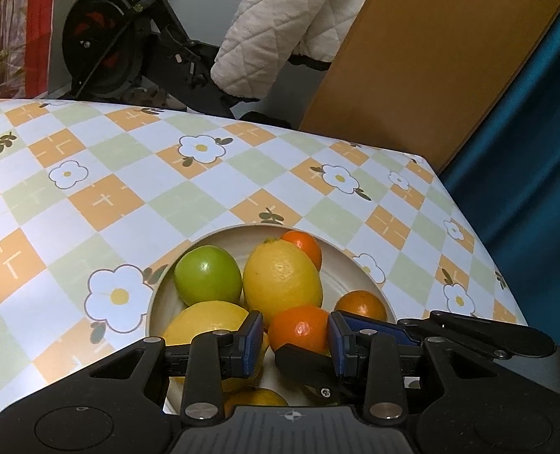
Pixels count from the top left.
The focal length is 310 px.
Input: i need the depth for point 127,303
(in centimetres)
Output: 20.3 centimetres
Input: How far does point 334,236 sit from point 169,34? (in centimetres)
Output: 70.3 centimetres
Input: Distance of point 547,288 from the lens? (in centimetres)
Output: 39.2 centimetres
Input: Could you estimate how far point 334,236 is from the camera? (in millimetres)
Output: 323 millimetres
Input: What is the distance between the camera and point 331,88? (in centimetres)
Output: 55.8 centimetres
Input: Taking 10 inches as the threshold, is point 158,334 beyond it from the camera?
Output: No
